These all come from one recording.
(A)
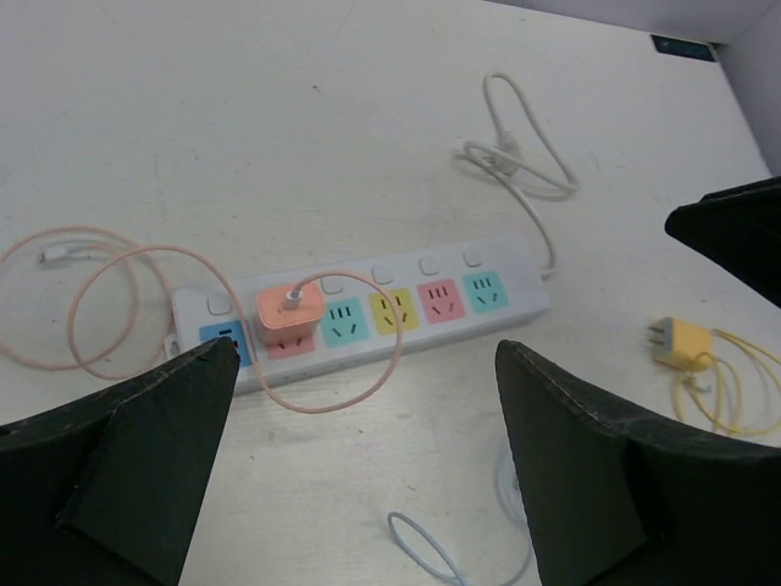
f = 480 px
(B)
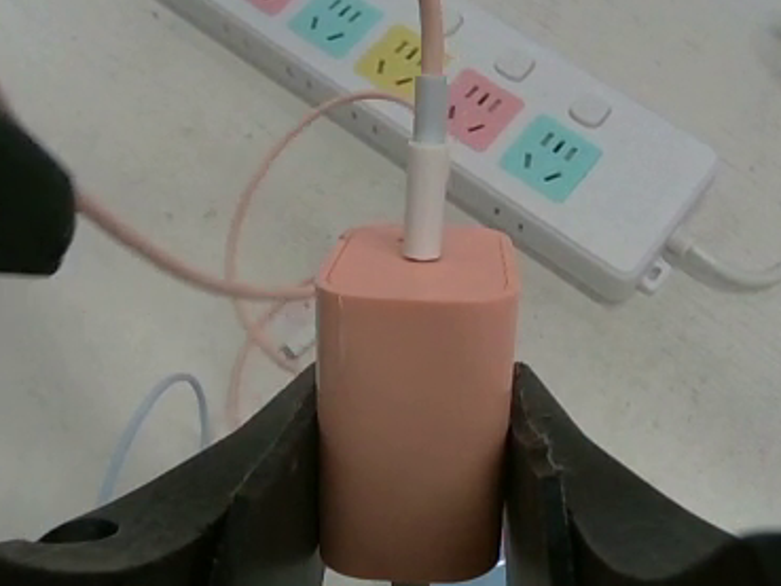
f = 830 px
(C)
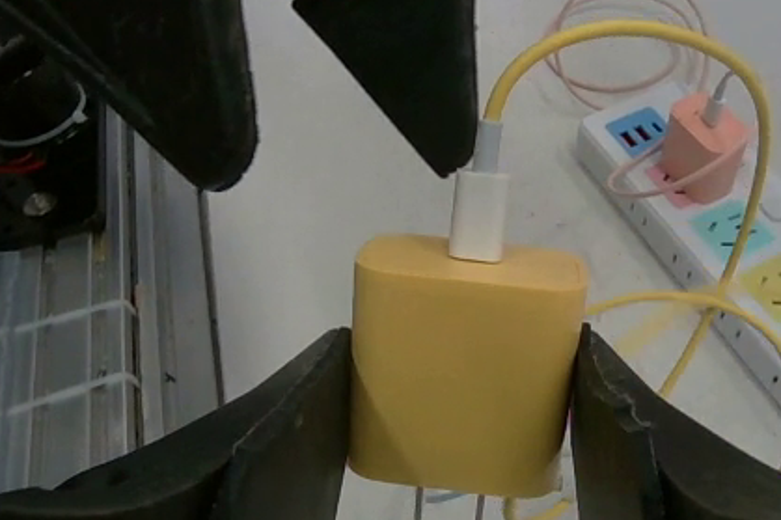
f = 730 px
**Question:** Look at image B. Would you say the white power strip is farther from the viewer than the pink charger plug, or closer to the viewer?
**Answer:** farther

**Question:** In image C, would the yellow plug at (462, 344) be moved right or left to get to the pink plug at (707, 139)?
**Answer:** right

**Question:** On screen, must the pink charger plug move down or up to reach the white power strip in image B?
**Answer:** up

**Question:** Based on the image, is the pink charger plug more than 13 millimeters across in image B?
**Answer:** Yes

